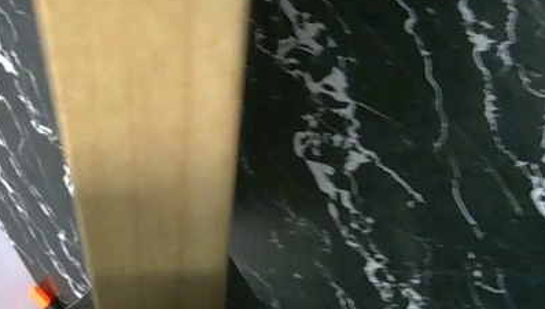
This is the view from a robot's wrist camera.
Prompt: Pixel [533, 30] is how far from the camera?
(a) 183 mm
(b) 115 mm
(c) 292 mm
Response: c

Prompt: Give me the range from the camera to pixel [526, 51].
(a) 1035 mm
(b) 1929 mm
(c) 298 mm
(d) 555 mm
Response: c

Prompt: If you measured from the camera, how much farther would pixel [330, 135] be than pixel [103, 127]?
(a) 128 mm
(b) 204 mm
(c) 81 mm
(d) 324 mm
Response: d

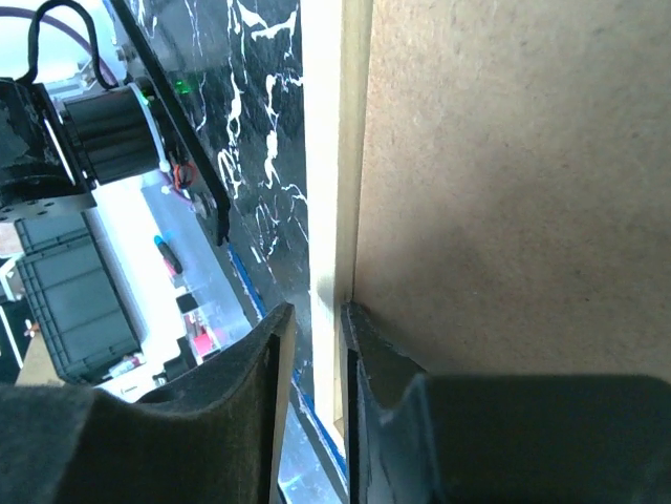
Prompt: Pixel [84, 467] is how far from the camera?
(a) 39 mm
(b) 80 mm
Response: a

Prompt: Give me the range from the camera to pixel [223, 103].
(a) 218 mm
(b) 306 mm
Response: a

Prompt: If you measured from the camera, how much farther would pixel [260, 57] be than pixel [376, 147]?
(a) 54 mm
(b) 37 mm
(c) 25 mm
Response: a

